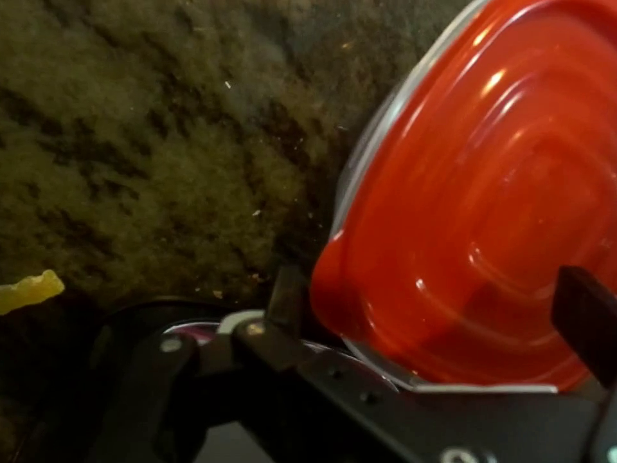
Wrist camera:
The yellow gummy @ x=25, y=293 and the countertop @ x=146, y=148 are 0.082 metres apart.
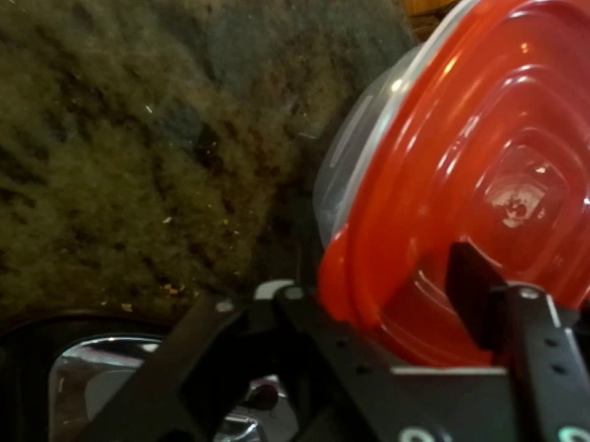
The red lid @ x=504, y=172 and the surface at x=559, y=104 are 0.031 metres apart.
